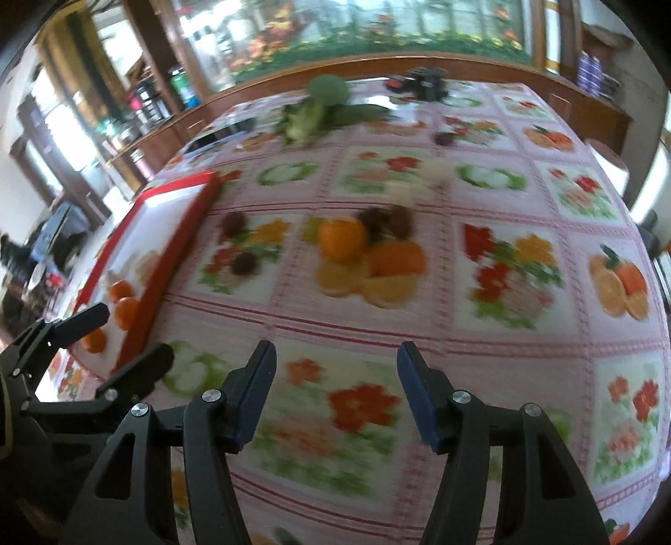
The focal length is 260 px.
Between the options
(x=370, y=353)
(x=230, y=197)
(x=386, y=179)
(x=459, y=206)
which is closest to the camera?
(x=370, y=353)

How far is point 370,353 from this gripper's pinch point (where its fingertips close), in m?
0.04

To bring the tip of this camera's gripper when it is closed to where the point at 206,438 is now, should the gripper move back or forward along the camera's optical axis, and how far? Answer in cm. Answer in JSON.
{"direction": "back", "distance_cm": 7.4}

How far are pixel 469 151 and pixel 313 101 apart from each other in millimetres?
251

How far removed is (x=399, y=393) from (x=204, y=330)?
0.535ft

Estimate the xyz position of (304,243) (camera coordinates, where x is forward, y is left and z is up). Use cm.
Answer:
(22.6, 2.6, 3.2)

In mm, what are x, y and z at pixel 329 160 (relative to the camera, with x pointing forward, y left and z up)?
(292, 5, 146)

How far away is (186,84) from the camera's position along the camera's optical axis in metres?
0.96

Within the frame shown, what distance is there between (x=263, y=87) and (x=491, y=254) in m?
1.36

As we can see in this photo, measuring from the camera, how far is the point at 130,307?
0.20 metres

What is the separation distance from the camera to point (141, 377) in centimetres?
9.3

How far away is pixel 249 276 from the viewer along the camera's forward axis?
220 millimetres

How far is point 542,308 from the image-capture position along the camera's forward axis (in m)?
0.14

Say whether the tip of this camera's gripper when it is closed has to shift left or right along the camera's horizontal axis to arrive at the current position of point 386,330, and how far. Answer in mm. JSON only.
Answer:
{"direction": "right", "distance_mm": 34}

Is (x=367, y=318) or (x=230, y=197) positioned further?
(x=230, y=197)

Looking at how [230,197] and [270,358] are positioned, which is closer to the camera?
[270,358]

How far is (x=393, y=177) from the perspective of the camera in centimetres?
25.0

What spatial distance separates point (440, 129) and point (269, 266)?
293 mm

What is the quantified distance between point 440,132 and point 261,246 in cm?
25.7

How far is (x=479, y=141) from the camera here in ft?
0.86

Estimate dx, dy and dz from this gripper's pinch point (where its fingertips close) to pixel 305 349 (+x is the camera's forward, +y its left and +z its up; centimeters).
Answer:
(4.3, 2.1, -1.2)

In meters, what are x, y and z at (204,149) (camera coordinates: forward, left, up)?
(0.442, 0.269, 0.274)

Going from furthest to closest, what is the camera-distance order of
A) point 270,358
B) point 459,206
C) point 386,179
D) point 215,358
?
point 386,179, point 459,206, point 215,358, point 270,358

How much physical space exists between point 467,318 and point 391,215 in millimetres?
101

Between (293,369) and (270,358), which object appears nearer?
(270,358)

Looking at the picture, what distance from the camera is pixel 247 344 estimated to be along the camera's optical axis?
0.18 m

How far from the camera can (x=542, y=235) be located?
17.1cm
